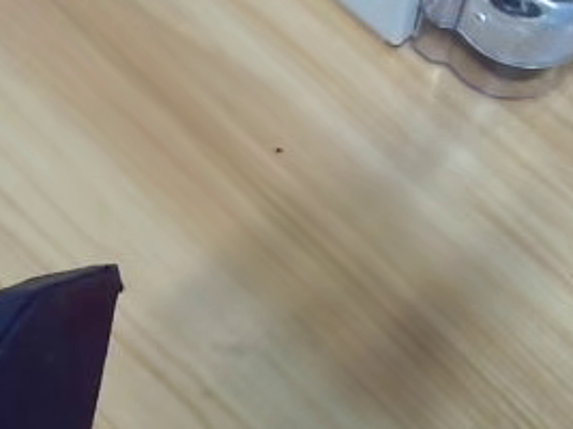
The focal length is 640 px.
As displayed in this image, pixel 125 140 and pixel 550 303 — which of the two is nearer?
pixel 550 303

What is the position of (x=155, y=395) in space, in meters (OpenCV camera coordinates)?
(-0.053, 0.073, 0.255)

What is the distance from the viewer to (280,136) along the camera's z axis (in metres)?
0.29

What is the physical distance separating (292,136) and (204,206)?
0.167 ft

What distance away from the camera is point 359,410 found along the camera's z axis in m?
0.25

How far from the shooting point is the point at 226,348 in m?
0.26

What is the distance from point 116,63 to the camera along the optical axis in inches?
12.28

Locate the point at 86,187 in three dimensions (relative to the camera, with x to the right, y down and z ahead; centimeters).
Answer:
(-8.6, -1.1, 29.0)

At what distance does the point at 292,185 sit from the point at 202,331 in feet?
0.25

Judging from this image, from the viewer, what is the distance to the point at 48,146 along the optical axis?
0.977 feet

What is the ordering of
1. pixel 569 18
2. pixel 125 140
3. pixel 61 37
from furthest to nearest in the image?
pixel 61 37, pixel 125 140, pixel 569 18

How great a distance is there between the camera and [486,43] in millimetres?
274

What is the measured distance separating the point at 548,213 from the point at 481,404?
0.298ft

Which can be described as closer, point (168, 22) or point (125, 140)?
point (125, 140)

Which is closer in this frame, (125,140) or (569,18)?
(569,18)

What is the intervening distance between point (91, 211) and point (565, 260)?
0.678 ft

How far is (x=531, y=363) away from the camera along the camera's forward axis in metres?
0.25

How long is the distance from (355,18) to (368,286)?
132 millimetres

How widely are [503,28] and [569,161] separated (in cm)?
6.9

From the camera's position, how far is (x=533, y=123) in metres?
0.29

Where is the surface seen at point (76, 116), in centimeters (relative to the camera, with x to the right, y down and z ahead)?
(-9.3, -4.2, 30.3)

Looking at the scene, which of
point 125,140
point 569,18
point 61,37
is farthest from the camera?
point 61,37

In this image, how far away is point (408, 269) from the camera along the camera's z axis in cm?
27.0
